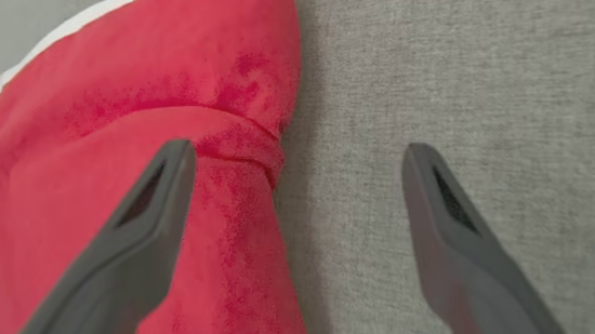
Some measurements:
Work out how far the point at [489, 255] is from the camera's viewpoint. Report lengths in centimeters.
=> 8.2 cm
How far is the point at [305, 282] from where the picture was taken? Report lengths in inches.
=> 7.3 in
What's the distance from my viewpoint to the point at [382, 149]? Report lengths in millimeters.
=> 172 mm
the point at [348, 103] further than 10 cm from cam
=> yes
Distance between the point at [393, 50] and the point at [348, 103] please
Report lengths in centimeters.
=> 2.4 cm
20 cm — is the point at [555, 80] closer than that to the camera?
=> yes
